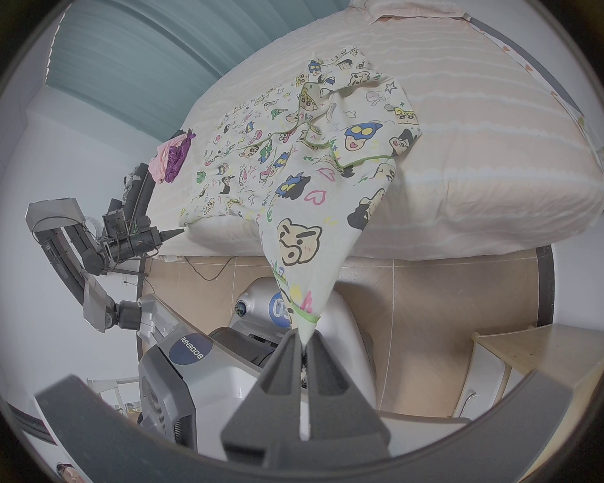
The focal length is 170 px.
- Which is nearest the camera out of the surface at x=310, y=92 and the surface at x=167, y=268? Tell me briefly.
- Closer: the surface at x=310, y=92
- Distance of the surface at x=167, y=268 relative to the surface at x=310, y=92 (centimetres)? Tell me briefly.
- My estimate is 198.0 centimetres.
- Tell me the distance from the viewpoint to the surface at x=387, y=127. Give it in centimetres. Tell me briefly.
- Roughly 18.0 centimetres from the viewpoint.
